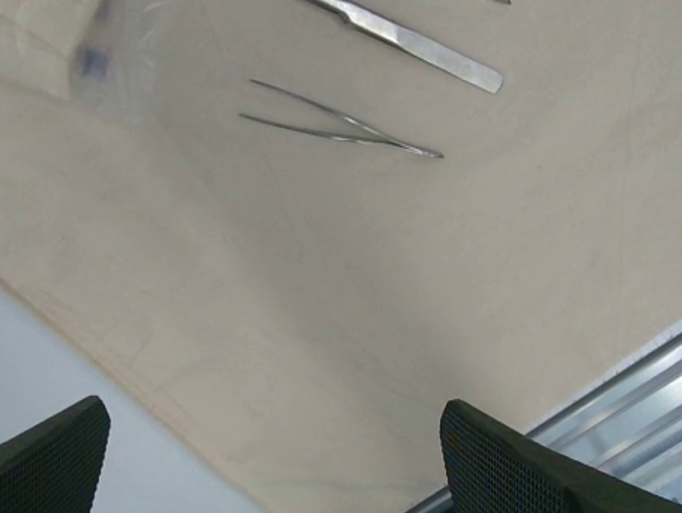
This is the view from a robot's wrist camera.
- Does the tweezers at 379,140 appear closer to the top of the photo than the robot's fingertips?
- Yes.
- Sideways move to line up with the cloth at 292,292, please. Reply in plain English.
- Roughly 8 mm to the right for the cloth at 292,292.
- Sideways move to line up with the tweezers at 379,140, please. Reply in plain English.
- Roughly 51 mm to the right for the tweezers at 379,140.
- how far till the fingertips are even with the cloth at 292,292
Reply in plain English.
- Approx. 140 mm.
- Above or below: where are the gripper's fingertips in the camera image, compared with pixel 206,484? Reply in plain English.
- In the camera image, the gripper's fingertips are above pixel 206,484.
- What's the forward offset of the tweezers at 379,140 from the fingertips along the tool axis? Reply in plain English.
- Approx. 176 mm.
